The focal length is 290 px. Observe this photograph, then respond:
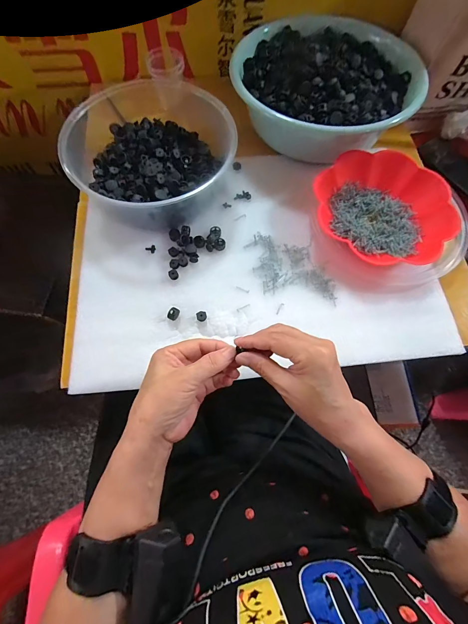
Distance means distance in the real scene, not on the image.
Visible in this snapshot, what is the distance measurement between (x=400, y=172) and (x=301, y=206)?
16.5 centimetres

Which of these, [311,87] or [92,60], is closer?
[311,87]

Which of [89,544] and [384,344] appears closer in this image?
[89,544]

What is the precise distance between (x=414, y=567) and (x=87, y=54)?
89.4cm

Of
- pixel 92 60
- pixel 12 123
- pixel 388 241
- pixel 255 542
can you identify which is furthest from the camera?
pixel 12 123

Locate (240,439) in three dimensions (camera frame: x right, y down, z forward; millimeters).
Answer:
(10, 181, 414)

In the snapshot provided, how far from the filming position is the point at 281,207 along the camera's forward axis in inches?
18.96

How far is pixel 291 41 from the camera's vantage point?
0.518 metres

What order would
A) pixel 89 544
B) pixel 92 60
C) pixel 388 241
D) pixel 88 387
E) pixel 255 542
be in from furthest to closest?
pixel 92 60, pixel 388 241, pixel 88 387, pixel 255 542, pixel 89 544

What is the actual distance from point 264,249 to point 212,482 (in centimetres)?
34.1

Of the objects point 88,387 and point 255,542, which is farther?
point 88,387

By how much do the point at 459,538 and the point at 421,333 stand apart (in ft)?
0.767

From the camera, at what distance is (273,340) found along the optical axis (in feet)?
0.927

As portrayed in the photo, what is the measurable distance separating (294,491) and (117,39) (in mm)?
815

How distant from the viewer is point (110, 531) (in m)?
0.246

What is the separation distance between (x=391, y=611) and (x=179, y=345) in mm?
264

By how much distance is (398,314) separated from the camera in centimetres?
41.9

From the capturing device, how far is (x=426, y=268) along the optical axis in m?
0.439

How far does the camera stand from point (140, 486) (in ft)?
0.849

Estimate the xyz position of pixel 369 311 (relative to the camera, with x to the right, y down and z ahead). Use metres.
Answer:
(0.196, 0.000, 0.420)

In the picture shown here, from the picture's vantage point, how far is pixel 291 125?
0.442 m

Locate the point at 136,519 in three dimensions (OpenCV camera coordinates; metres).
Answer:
(-0.086, 0.183, 0.255)

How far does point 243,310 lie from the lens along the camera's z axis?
0.420 metres
